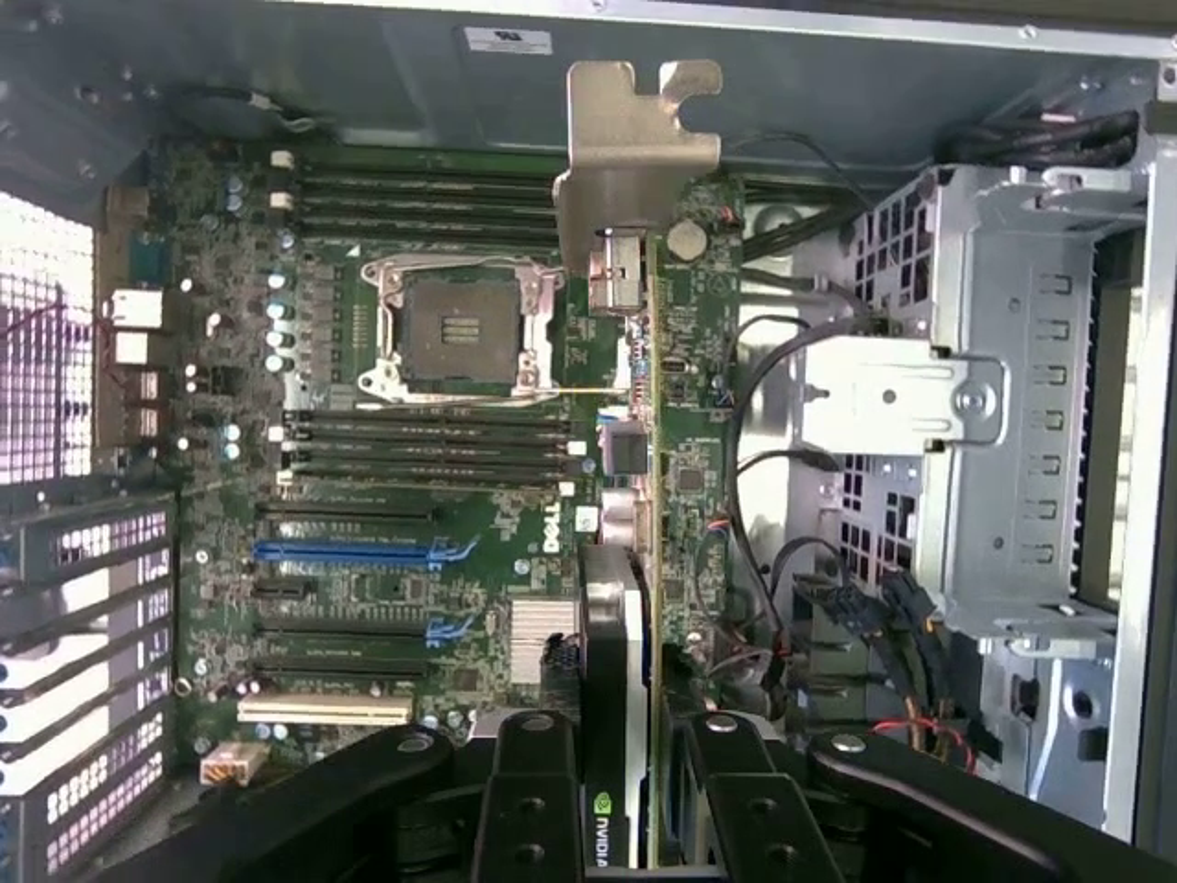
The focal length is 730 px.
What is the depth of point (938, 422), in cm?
30.1
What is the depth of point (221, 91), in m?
0.309
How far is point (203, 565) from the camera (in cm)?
37.4
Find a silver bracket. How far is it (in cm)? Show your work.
Pixel: (879, 394)
Edges: (804, 393), (1000, 401)
Apparent size = sqrt((1000 - 804)**2 + (401 - 393)**2) = 196 px
Physical size ~ 8.4 cm
Distance from the camera = focal length * physical size / apparent size = 730 * 8.4 / 196 = 31.3 cm
